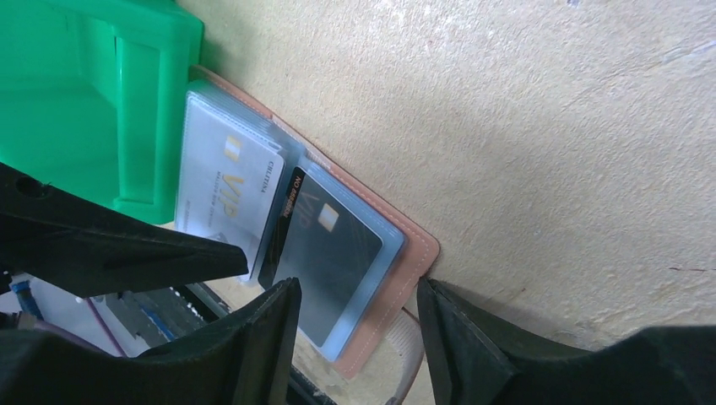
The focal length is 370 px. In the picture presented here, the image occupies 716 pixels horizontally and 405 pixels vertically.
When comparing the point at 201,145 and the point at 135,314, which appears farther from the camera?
the point at 135,314

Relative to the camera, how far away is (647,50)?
3.62 inches

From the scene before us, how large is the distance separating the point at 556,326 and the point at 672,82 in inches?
3.24

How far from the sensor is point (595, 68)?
0.10m

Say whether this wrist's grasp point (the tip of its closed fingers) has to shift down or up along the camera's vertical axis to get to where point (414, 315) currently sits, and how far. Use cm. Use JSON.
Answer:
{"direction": "down", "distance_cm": 2.2}

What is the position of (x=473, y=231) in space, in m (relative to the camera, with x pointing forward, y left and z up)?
(0.135, -0.040, -0.009)

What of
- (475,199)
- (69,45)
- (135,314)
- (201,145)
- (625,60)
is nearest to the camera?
(625,60)

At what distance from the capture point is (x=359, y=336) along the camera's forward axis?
18.4cm

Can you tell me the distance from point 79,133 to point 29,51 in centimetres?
8.3

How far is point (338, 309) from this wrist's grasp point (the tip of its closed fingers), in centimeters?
3.8

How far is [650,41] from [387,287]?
0.12m

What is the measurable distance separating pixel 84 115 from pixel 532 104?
0.929 feet

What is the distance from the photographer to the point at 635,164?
10.0 centimetres

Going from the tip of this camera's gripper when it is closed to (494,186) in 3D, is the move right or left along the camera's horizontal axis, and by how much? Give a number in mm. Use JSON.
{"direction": "right", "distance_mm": 46}

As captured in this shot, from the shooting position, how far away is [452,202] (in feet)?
0.45

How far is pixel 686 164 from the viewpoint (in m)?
0.09

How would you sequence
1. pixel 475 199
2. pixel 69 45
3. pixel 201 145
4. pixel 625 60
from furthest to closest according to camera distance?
pixel 69 45 > pixel 201 145 > pixel 475 199 > pixel 625 60

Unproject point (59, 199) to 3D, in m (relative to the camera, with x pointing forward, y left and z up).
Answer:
(0.125, 0.106, 0.003)

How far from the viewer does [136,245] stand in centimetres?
13.7

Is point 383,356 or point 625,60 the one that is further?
point 383,356

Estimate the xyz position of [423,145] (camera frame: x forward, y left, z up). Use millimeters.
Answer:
(137, -22, 23)

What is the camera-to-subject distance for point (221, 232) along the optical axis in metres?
0.20

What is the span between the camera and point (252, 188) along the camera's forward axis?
17.4cm

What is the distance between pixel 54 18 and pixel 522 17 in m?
0.32

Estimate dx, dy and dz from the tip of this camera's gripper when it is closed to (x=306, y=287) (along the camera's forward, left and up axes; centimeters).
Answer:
(3.6, 2.8, -1.4)

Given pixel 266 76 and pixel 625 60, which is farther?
pixel 266 76

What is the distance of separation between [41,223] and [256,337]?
8.7cm
